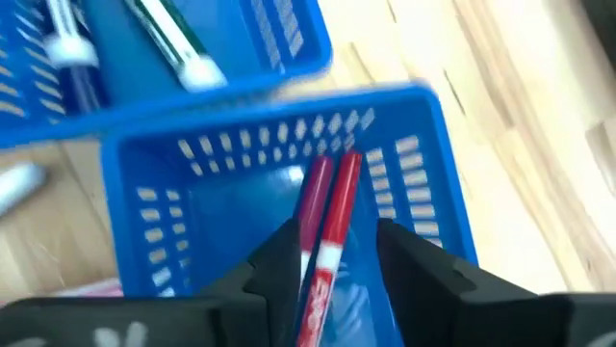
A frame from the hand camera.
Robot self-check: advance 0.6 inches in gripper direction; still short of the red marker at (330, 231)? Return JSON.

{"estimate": true}

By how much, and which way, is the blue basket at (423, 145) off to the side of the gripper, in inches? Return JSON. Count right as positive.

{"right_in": 1.3}

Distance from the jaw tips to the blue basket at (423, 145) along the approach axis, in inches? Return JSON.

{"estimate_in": 0.8}

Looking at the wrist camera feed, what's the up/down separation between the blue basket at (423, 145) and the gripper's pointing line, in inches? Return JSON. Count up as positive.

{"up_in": 1.0}

